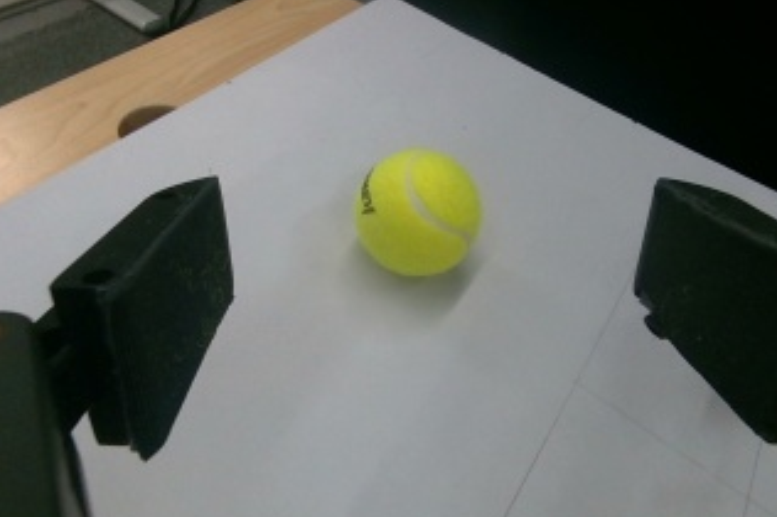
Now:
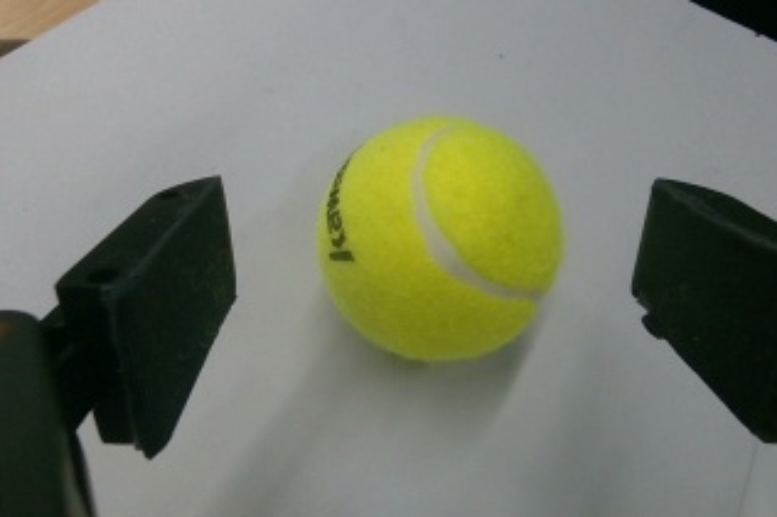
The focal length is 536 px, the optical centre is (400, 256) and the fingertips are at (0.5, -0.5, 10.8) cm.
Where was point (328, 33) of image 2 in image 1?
[357, 109]
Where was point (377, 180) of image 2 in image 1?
[387, 173]
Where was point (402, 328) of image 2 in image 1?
[397, 246]
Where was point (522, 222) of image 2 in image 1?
[456, 195]
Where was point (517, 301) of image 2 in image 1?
[454, 235]
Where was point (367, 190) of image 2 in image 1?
[382, 178]
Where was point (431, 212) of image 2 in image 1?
[412, 186]
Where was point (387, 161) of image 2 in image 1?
[392, 165]
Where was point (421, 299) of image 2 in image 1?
[406, 229]
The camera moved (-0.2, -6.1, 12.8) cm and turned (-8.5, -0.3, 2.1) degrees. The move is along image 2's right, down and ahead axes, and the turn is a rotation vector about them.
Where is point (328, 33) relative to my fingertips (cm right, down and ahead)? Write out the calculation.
Match in image 1: (357, 109)
Lens distortion: small
Without the rotation = (357, 109) rotated by (8.5, 0.3, -2.1) degrees = (350, 21)
Disparity in x = 350 - 328 = 22 px
Pixels from centre = 350 - 400 = -50 px
Depth = (focal length * move right - pixels from centre * move ahead) / disparity = (536 * (-0.2) - (-50) * 12.8) / 22 = (-107.2 - (-640)) / 22 = 532.8 / 22 = 24.2 cm
Right of the camera = (x - centre x) * depth / focal length = (328 - 400) * 24.2 / 536 = -3.3 cm
Down from the camera = (y - centre y) * depth / focal length = (33 - 256) * 24.2 / 536 = -10.1 cm
Offset = (right, down, depth) - fingertips = (-3.3, -10.1, 24.2) - (0.5, -0.5, 10.8) = (-3.8, -9.6, 13.4) cm
Between the fingers? no
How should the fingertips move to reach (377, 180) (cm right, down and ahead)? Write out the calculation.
Match in image 1: (387, 173)
Lens distortion: small
Without the rotation = (387, 173) rotated by (8.5, 0.3, -2.1) degrees = (385, 90)
Disparity in y = 90 - 180 = -90 px
Pixels from centre = 90 - 256 = -166 px
Depth = (focal length * move down - pixels from centre * move ahead) / disparity = (536 * (-6.1) - (-166) * 12.8) / (-90) = (-3269.6 - (-2124.8)) / (-90) = -1144.8 / (-90) = 12.7 cm
Right of the camera = (x - centre x) * depth / focal length = (377 - 400) * 12.7 / 536 = -0.5 cm
Down from the camera = (y - centre y) * depth / focal length = (180 - 256) * 12.7 / 536 = -1.8 cm
Offset = (right, down, depth) - fingertips = (-0.5, -1.8, 12.7) - (0.5, -0.5, 10.8) = (-1.0, -1.3, 1.9) cm
Between the fingers? no
